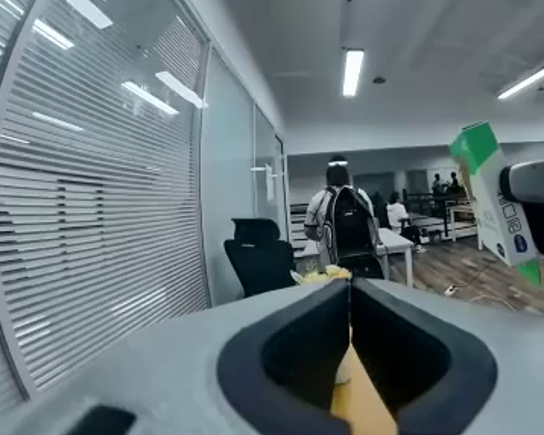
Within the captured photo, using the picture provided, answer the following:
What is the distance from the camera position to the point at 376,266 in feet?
4.796

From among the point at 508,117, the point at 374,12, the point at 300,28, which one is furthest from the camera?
the point at 508,117

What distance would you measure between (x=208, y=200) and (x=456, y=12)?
12.701ft

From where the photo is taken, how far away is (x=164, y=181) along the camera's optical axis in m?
1.163

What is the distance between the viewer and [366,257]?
1468 millimetres

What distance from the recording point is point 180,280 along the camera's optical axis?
1273mm

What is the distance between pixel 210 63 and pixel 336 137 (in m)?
3.409

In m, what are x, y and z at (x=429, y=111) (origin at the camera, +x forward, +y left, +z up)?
(3.707, -3.252, 2.191)

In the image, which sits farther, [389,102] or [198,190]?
[389,102]

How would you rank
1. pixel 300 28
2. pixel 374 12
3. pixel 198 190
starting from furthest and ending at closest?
pixel 300 28
pixel 374 12
pixel 198 190

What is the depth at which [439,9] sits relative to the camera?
170.5 centimetres

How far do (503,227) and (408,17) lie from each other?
3.727 meters

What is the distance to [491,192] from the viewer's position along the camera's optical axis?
0.101 meters

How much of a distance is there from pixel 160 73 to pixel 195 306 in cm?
124.4

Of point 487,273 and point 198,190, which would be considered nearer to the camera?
point 198,190

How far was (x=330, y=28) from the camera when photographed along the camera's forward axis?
8.178ft

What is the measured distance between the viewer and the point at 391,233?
2357 millimetres

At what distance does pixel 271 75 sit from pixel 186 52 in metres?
2.447

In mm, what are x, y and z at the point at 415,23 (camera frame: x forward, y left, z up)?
(2090, -1903, 2781)

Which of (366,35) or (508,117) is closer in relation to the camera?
(366,35)

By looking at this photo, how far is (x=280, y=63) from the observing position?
3407mm

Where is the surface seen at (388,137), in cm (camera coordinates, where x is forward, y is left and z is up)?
(408.0, -234.1, 161.4)

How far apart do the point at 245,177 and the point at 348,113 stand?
3.072 m
